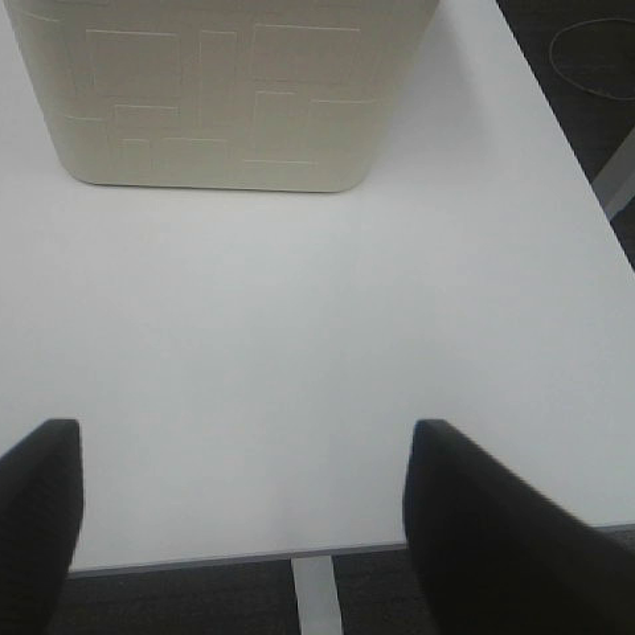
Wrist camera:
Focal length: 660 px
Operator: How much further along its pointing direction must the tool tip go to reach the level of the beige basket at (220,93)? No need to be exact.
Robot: ~27 centimetres
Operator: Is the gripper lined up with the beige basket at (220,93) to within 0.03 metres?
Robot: Nope
